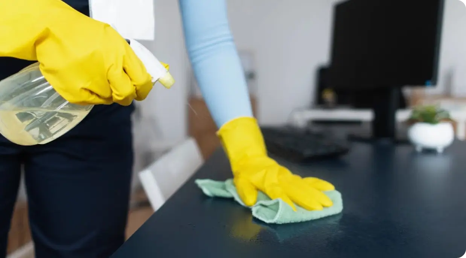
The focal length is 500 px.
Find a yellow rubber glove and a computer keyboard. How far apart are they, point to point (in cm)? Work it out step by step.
Yellow rubber glove: pixel (266, 170), depth ≈ 92.5 cm
Computer keyboard: pixel (303, 144), depth ≈ 130.5 cm
Gap across the image ≈ 12.6 cm
Depth gap = 130.5 − 92.5 = 38.0 cm
Total distance = √(gap across the image² + depth gap²) = √(12.6² + 38.0²) = 40.0 cm
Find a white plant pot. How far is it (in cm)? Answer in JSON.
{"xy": [431, 136], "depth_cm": 131.8}
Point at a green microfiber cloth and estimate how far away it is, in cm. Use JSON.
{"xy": [270, 205], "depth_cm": 84.9}
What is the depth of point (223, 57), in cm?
102.0
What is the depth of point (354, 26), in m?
1.69
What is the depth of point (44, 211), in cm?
99.2
